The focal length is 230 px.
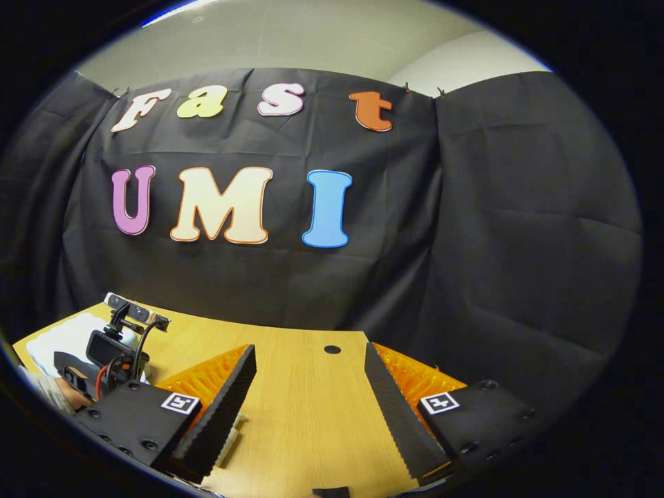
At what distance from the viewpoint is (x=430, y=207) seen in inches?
35.07

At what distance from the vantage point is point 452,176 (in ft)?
2.72

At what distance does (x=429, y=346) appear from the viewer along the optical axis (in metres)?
0.81

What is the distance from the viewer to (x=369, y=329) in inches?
34.63

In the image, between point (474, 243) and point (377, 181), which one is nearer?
point (474, 243)

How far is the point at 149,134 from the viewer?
57.2cm

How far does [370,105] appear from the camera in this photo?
32.23 inches

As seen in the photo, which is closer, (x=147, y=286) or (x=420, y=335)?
(x=147, y=286)

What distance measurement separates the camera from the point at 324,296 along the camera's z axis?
0.82m

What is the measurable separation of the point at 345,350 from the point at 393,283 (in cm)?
38.3

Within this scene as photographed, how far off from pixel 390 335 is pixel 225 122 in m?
1.24

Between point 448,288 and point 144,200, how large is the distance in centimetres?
126.4

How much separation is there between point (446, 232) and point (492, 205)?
0.26 meters

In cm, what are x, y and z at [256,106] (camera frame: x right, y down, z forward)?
(-30.1, -69.2, 71.1)

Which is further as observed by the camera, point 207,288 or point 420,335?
point 420,335

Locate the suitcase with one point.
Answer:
(68, 337)

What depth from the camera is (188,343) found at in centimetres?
52.1

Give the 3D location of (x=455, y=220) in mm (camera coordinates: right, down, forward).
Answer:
(513, -133, 809)
